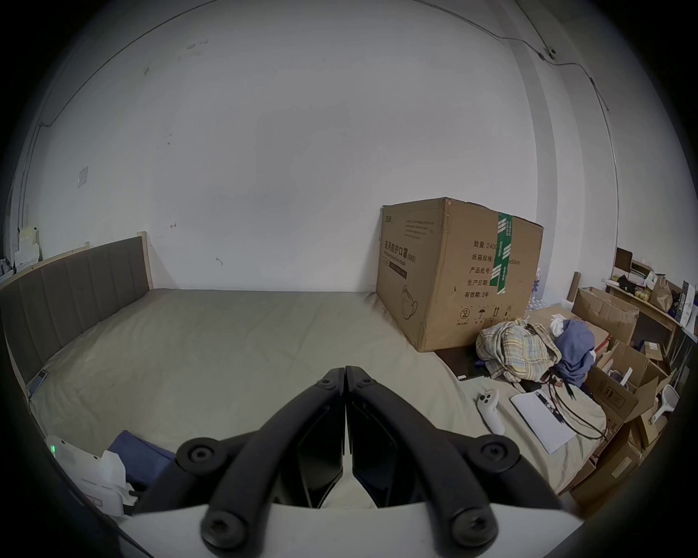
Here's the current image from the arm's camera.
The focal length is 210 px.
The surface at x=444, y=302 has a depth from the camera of 24.9 inches.
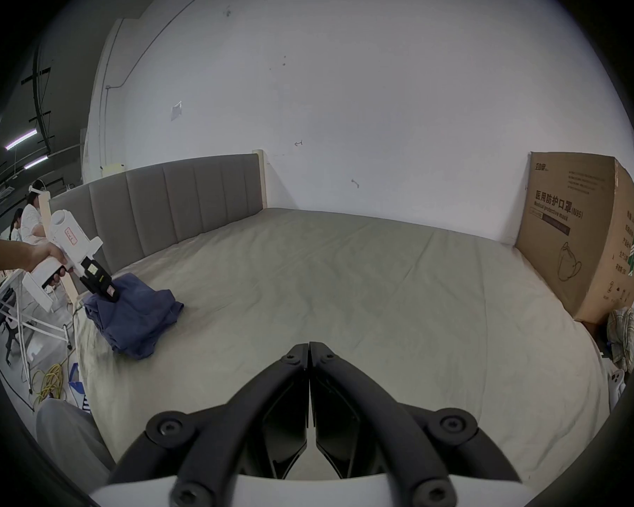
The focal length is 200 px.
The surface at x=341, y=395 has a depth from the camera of 2.6 inches.
